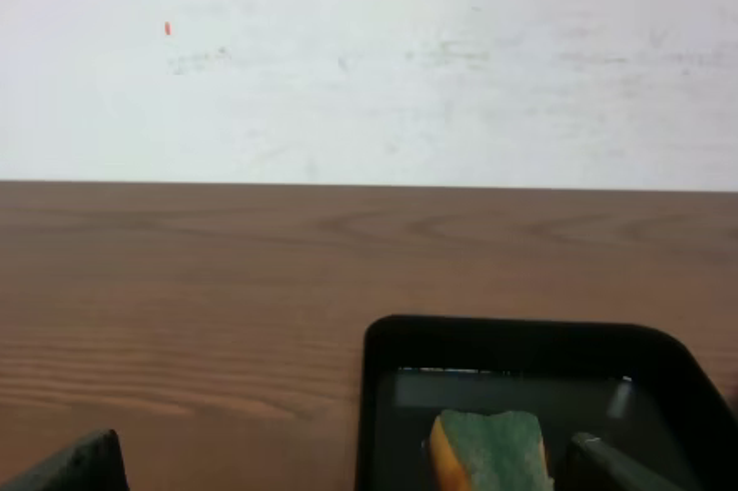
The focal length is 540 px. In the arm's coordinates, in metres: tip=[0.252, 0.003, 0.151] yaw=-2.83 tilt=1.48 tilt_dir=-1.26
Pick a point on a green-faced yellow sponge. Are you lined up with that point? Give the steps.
Green-faced yellow sponge: pixel (488, 451)
Spot straight below the gripper: below the picture
Error right in the picture ≈ 0.071 m
Error up in the picture ≈ 0.112 m
Picture right, in the arm's axes = (cos(yaw), sin(yaw)) = (cos(-2.83), sin(-2.83)) = (-0.952, -0.307)
Picture up, in the arm's axes = (-sin(yaw), cos(yaw)) = (0.307, -0.952)
Move = error right × picture right + error up × picture up = 0.071 × (-0.952, -0.307) + 0.112 × (0.307, -0.952) = (-0.033, -0.128) m
Goal = tip + move = (0.252, 0.003) + (-0.033, -0.128) = (0.219, -0.125) m
Length of the move = √((-0.033)² + (-0.128)²) = 0.132 m
Lined up (within 0.02 m)? 0.132 ≥ 0.02, so no
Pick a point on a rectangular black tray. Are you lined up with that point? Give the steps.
Rectangular black tray: pixel (610, 381)
Spot straight below the gripper: below the picture
Error right in the picture ≈ 0.169 m
Error up in the picture ≈ 0.188 m
Picture right, in the arm's axes = (cos(yaw), sin(yaw)) = (cos(-2.83), sin(-2.83)) = (-0.952, -0.307)
Picture up, in the arm's axes = (-sin(yaw), cos(yaw)) = (0.307, -0.952)
Move = error right × picture right + error up × picture up = 0.169 × (-0.952, -0.307) + 0.188 × (0.307, -0.952) = (-0.103, -0.231) m
Goal = tip + move = (0.252, 0.003) + (-0.103, -0.231) = (0.149, -0.228) m
Length of the move = √((-0.103)² + (-0.231)²) = 0.253 m
Lined up (within 0.02 m)? 0.253 ≥ 0.02, so no
